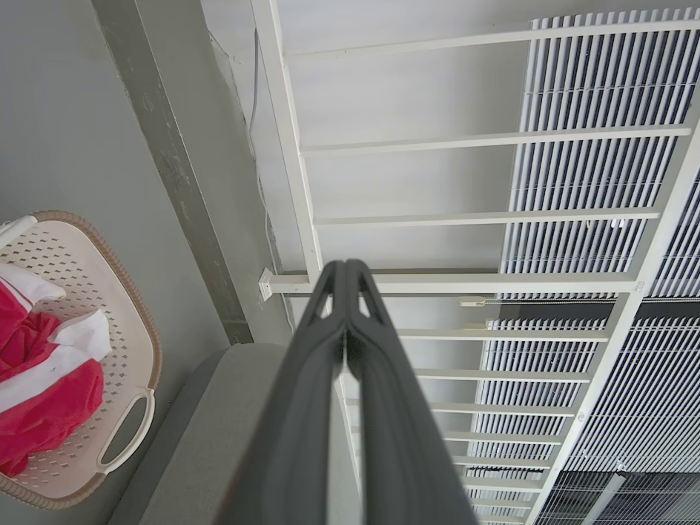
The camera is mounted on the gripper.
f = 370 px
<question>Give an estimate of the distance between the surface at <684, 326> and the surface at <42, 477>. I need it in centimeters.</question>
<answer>142.7 cm.</answer>
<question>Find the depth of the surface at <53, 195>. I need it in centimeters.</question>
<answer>46.6 cm.</answer>
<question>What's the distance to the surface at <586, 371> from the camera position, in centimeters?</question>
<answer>112.5 cm.</answer>
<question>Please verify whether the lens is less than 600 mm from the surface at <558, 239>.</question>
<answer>No.</answer>
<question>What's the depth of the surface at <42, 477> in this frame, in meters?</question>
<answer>0.359 m.</answer>
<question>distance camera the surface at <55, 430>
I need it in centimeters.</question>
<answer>35.6 cm.</answer>
